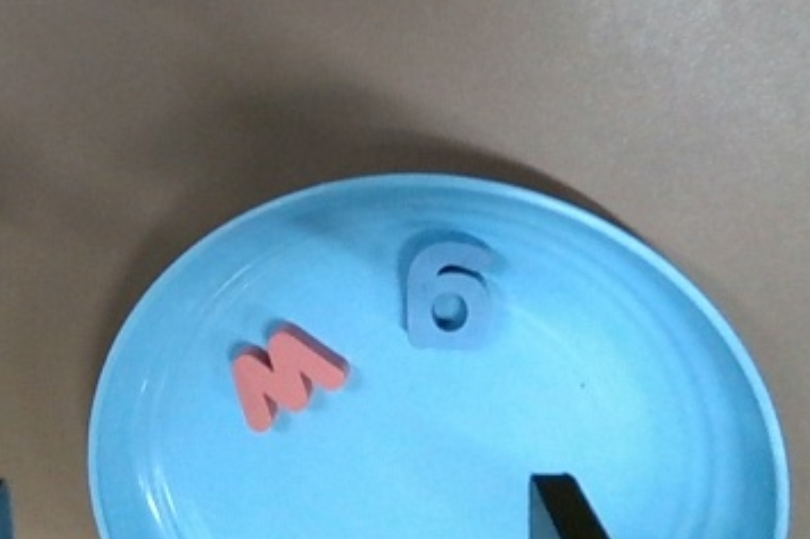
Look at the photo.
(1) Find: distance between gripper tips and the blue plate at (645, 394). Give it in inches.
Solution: I'd put it at 5 inches.
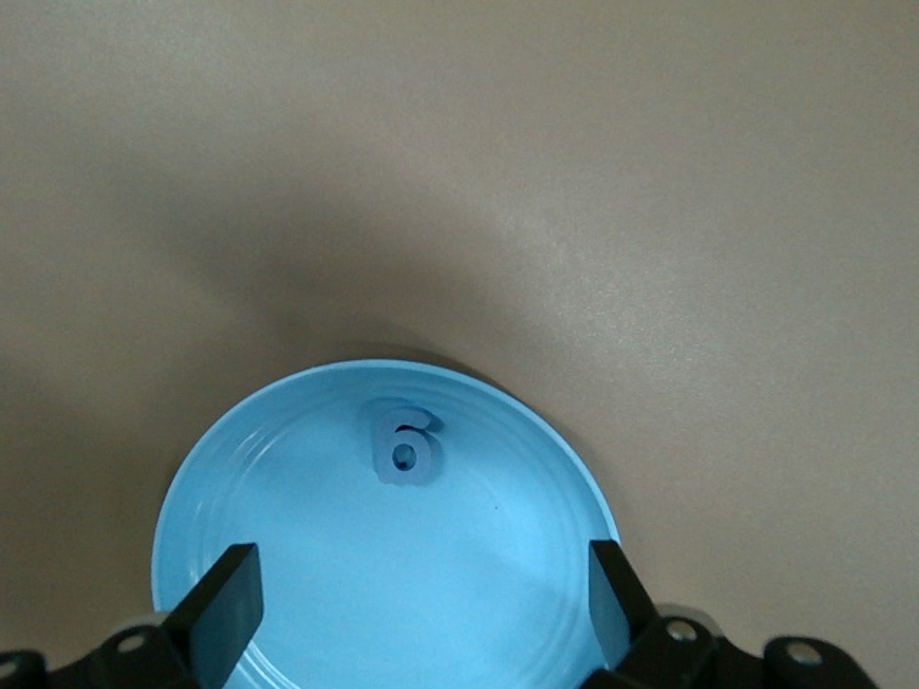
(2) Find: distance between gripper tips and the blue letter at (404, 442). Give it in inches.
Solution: I'd put it at 3 inches.
